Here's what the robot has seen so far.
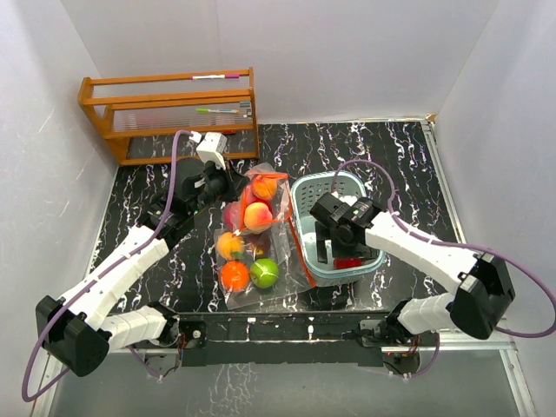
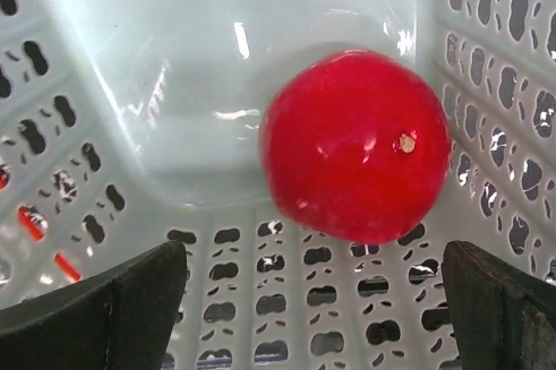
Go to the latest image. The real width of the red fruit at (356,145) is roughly 3 in.
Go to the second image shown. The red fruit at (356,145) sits 6 in from the camera.
